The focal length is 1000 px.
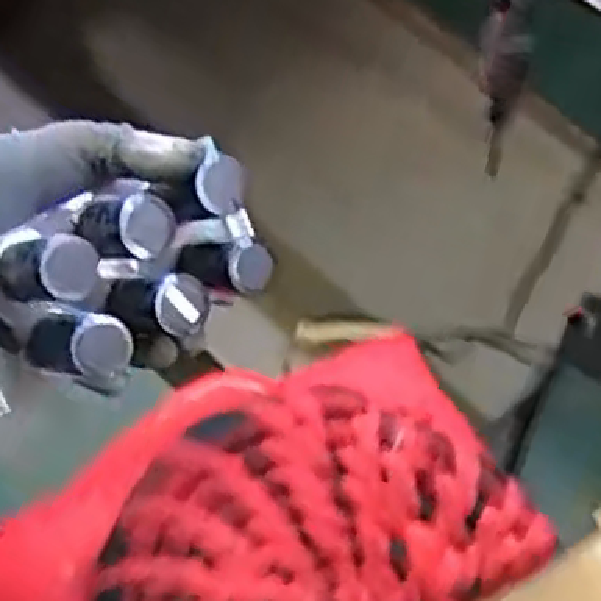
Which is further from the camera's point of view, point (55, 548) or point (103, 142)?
point (55, 548)

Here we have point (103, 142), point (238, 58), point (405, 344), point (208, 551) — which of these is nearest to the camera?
point (103, 142)

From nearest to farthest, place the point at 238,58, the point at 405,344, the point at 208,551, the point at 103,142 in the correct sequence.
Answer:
1. the point at 103,142
2. the point at 208,551
3. the point at 405,344
4. the point at 238,58

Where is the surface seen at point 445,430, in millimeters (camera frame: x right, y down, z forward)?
(98, 88, 680)

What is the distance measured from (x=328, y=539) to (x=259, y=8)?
3.115 feet

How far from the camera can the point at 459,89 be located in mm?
1302

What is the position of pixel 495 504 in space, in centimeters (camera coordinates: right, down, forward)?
(12.6, 13.3, 65.1)

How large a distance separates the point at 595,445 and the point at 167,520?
0.786m

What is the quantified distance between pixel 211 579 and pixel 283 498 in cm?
6.8

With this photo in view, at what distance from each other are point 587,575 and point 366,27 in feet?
3.470

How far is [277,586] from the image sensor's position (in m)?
0.613

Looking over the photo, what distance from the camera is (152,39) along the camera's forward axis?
4.744 ft

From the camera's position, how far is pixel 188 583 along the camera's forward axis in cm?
60.8

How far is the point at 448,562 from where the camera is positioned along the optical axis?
0.630 metres

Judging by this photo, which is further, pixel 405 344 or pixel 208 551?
pixel 405 344

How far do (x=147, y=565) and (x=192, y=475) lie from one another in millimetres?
65

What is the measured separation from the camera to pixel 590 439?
1.261 metres

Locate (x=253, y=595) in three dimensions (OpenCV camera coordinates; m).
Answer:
(-0.029, 0.182, 0.610)

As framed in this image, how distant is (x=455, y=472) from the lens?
648 millimetres

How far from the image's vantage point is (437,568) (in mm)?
628

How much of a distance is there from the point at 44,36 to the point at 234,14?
11.25 inches

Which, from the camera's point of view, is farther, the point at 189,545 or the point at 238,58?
the point at 238,58

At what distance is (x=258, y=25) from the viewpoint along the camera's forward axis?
140.6cm
